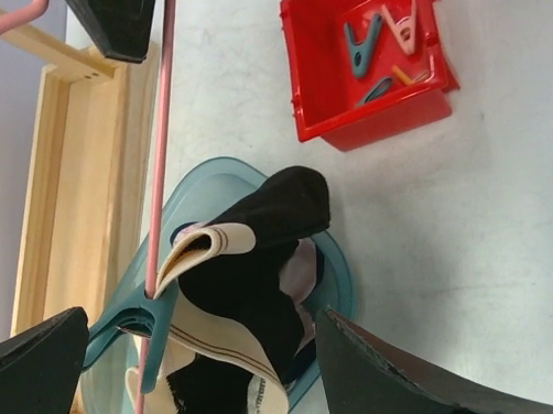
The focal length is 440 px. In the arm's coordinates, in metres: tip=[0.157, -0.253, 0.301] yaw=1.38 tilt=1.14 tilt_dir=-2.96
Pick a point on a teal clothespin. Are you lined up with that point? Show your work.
Teal clothespin: pixel (359, 52)
Spot straight below the gripper: (425, 323)
Error right in the image ≈ -0.040 m
Error up in the image ≈ 0.257 m
Image right, in the arm's axes = (cos(yaw), sin(yaw)) = (cos(1.38), sin(1.38)) = (0.190, 0.982)
Image up, in the arm's axes = (-sin(yaw), cos(yaw)) = (-0.982, 0.190)
Move = error right × image right + error up × image up = -0.040 × (0.190, 0.982) + 0.257 × (-0.982, 0.190) = (-0.260, 0.010) m
Goal = tip + move = (0.157, -0.253) + (-0.260, 0.010) = (-0.103, -0.243) m
Length of the move = √((-0.260)² + 0.010²) = 0.260 m
Lined up (within 0.02 m)? 0.260 ≥ 0.02, so no
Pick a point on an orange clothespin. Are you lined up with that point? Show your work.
Orange clothespin: pixel (403, 28)
Spot straight below the gripper: (425, 323)
Error right in the image ≈ 0.001 m
Error up in the image ≈ 0.262 m
Image right, in the arm's axes = (cos(yaw), sin(yaw)) = (cos(1.38), sin(1.38)) = (0.190, 0.982)
Image up, in the arm's axes = (-sin(yaw), cos(yaw)) = (-0.982, 0.190)
Move = error right × image right + error up × image up = 0.001 × (0.190, 0.982) + 0.262 × (-0.982, 0.190) = (-0.257, 0.051) m
Goal = tip + move = (0.157, -0.253) + (-0.257, 0.051) = (-0.100, -0.202) m
Length of the move = √((-0.257)² + 0.051²) = 0.262 m
Lined up (within 0.02 m)? 0.262 ≥ 0.02, so no
